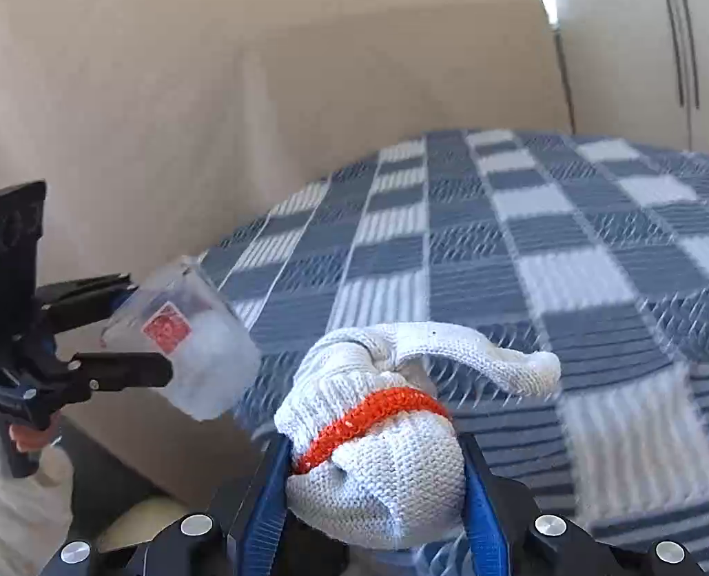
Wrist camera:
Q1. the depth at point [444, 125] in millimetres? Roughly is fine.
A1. 792

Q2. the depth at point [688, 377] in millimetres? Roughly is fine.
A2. 174

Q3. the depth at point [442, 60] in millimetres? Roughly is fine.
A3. 750

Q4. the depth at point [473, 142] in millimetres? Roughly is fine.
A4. 647

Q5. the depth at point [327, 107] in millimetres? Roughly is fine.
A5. 635

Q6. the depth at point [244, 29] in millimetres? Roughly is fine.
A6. 527

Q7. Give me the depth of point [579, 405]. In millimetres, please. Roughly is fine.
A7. 189

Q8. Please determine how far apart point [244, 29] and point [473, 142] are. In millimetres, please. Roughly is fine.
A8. 398

